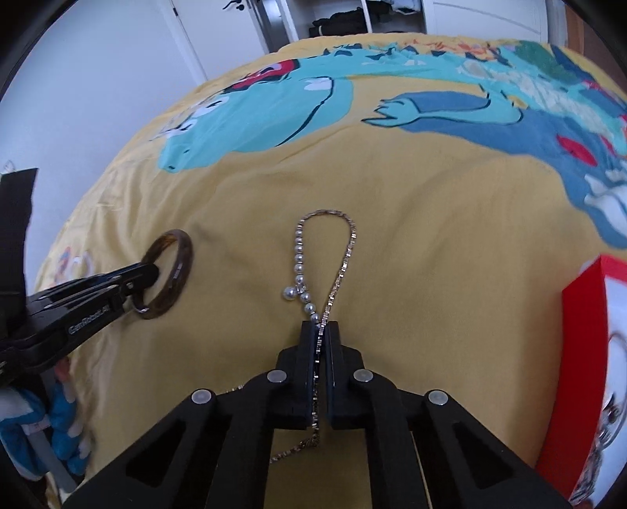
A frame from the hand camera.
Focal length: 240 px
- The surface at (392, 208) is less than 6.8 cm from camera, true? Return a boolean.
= false
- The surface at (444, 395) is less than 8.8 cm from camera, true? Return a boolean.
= true
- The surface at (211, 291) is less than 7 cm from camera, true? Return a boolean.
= false
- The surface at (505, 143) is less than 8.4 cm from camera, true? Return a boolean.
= false
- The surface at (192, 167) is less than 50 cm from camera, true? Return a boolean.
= true
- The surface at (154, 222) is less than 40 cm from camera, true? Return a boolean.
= true
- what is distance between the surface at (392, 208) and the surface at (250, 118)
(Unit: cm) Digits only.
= 23.8
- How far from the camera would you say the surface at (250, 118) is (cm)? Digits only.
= 25.8
